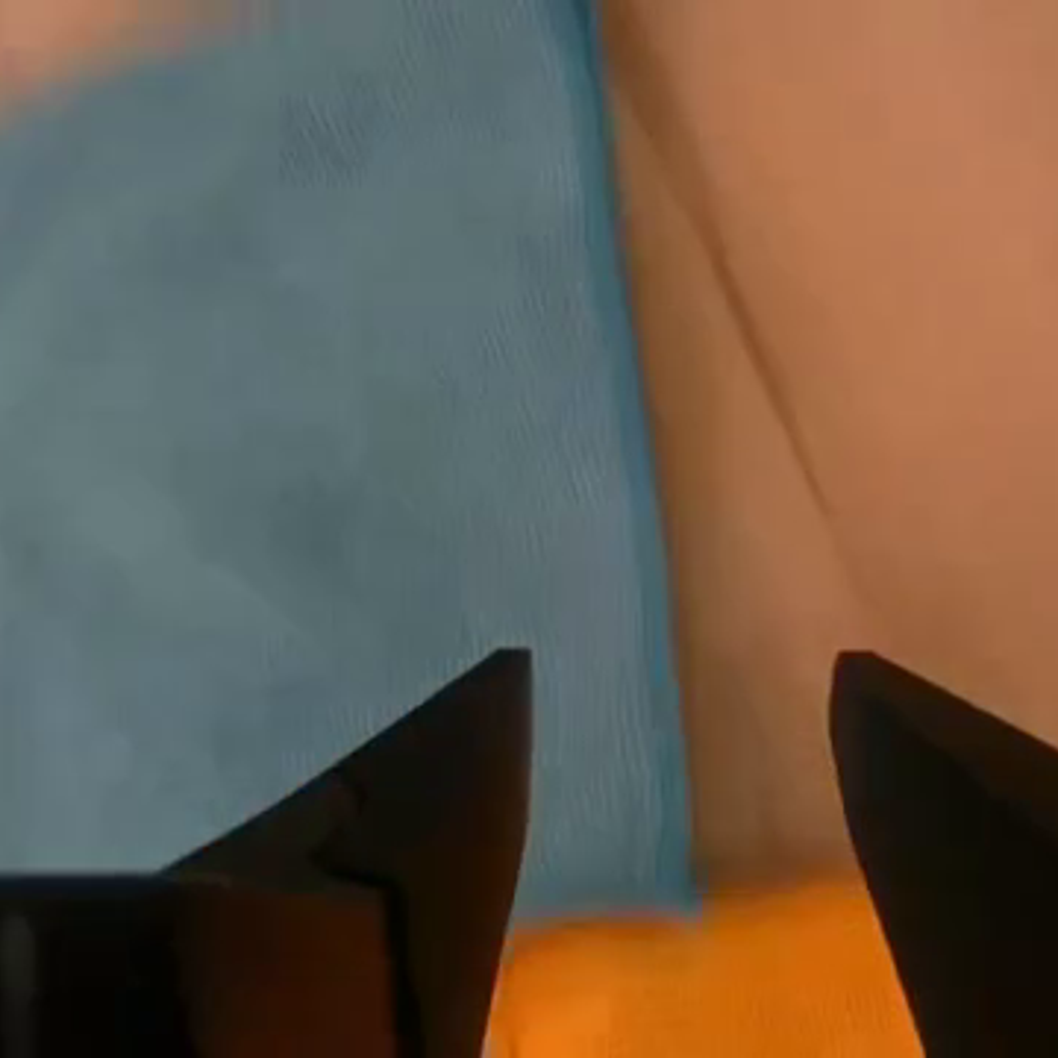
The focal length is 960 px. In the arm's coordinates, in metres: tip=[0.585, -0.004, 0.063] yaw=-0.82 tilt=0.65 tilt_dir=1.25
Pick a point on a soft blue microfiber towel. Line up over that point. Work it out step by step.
Soft blue microfiber towel: pixel (160, 442)
Where the gripper would land: (787, 714)
Offset right in the image ≈ -0.129 m
Offset up in the image ≈ 0.059 m
Image right, in the arm's axes = (cos(yaw), sin(yaw)) = (cos(-0.82), sin(-0.82)) = (0.682, -0.731)
Image up, in the arm's axes = (-sin(yaw), cos(yaw)) = (0.731, 0.682)
Move = offset right × image right + offset up × image up = -0.129 × (0.682, -0.731) + 0.059 × (0.731, 0.682) = (-0.045, 0.135) m
Goal = tip + move = (0.585, -0.004) + (-0.045, 0.135) = (0.540, 0.131) m
Length of the move = √((-0.045)² + 0.135²) = 0.142 m
Already lined up (within 0.02 m)? 0.142 ≥ 0.02, so no
